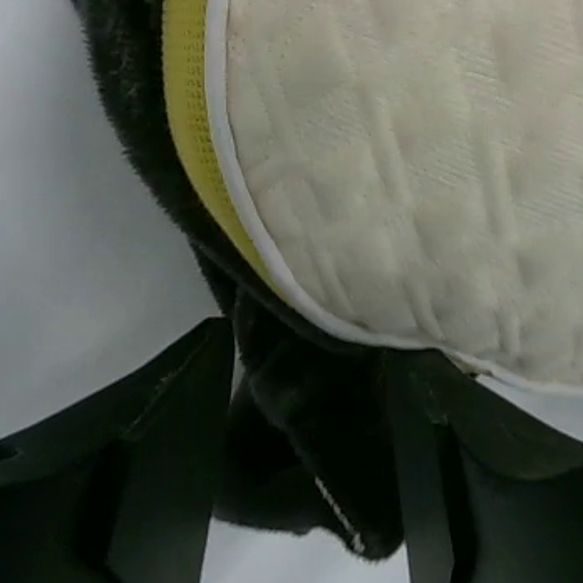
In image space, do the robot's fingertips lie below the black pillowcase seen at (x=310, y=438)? No.
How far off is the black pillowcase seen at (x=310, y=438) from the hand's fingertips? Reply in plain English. The distance separating the black pillowcase seen at (x=310, y=438) from the fingertips is 3.1 centimetres.
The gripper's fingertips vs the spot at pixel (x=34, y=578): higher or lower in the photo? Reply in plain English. The gripper's fingertips are higher in the photo.
